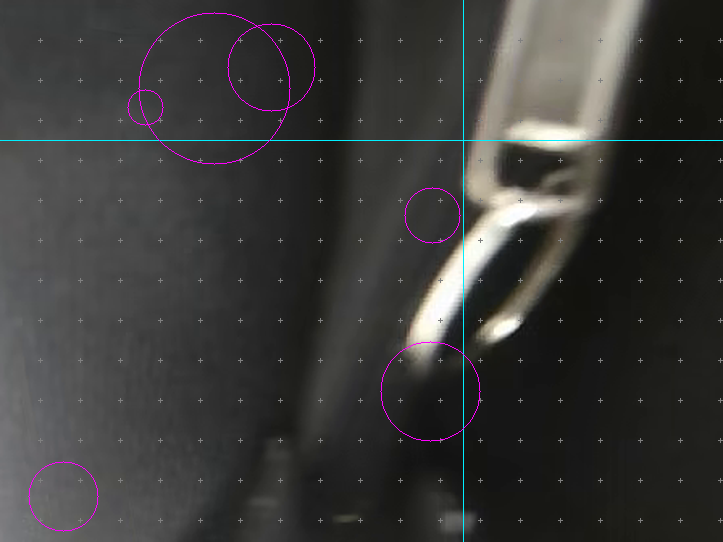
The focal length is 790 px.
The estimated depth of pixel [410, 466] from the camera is 10.3 centimeters.
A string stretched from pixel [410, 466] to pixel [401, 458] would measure 0.3 centimeters.
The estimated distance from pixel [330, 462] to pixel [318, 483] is 0.5 centimeters.
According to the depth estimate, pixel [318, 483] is 10.1 centimeters from the camera.
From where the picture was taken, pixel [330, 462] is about 10.6 centimeters away.
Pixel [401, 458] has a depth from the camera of 10.6 centimeters.
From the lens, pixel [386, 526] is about 9.2 centimeters away.
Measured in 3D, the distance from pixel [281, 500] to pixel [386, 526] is 1.3 centimeters.
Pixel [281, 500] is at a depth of 9.5 centimeters.
